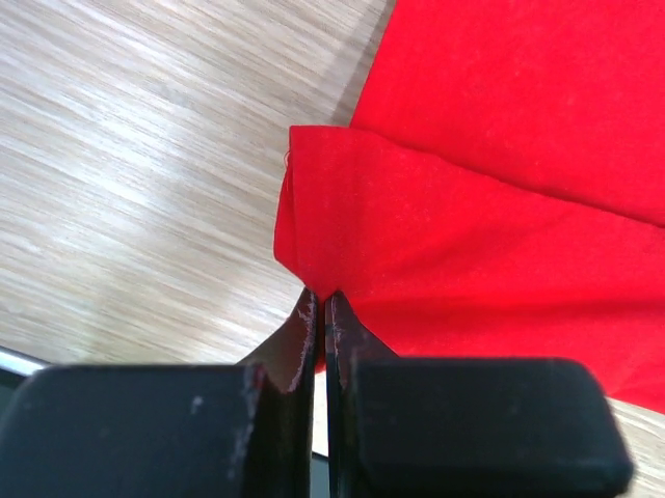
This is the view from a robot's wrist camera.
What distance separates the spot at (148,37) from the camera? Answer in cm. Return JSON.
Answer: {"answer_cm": 17.4}
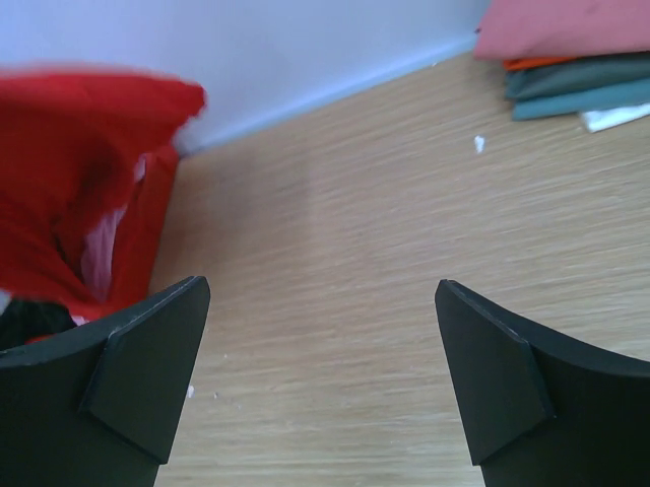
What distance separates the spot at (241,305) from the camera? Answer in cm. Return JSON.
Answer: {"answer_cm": 59.4}
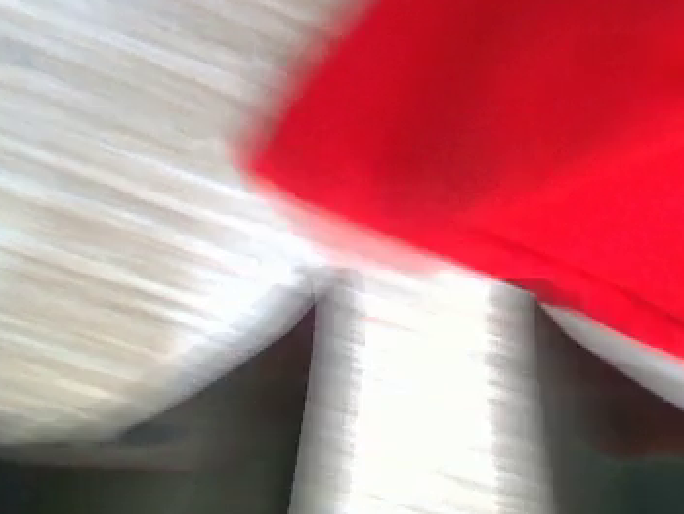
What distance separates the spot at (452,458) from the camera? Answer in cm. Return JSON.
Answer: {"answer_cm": 23.7}
